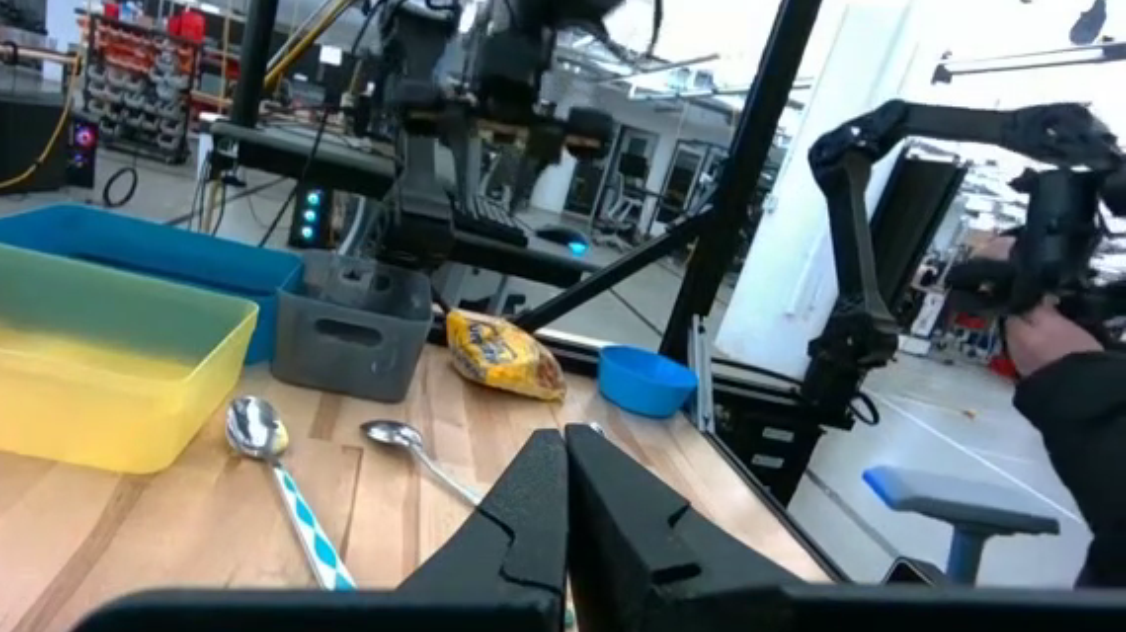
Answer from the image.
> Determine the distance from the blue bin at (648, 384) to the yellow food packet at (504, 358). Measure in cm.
16.4 centimeters
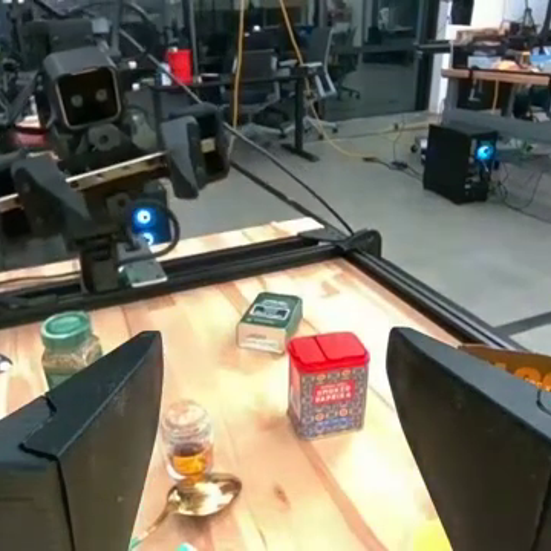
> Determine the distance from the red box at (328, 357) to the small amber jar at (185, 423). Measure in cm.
12.9 centimeters
